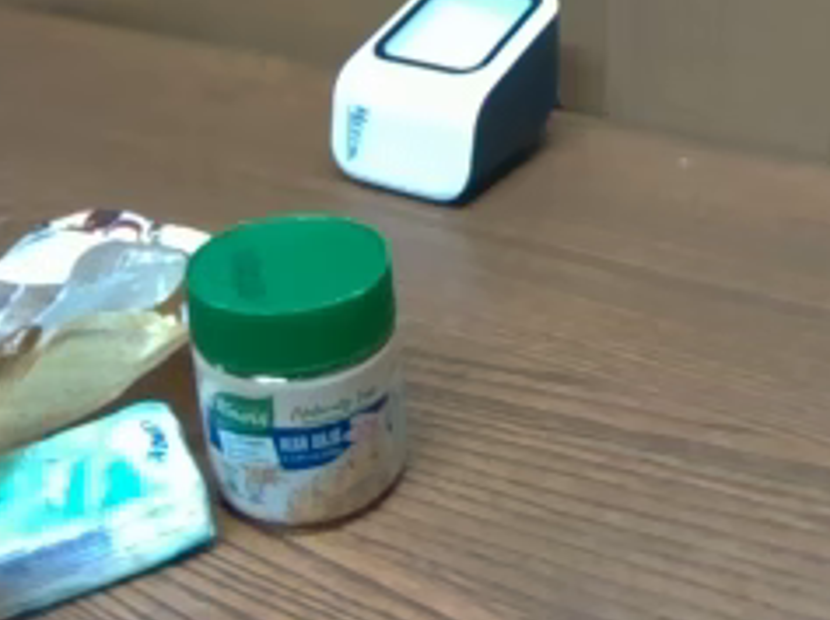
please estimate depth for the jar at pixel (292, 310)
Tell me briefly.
From the lens, the jar at pixel (292, 310) is about 13.4 inches away.

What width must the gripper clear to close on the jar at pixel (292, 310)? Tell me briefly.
To grasp the jar at pixel (292, 310), the gripper must open about 2.4 inches.

